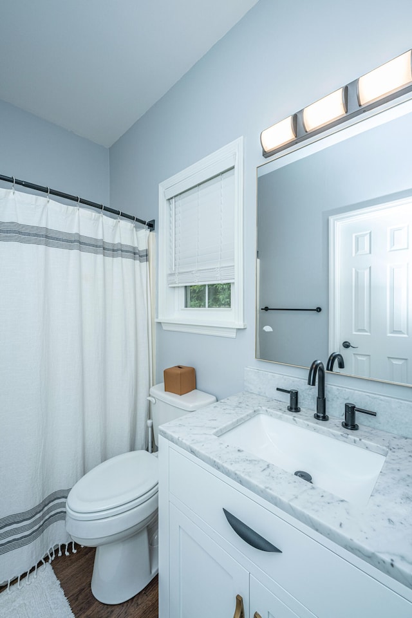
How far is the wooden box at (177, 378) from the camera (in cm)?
150.1
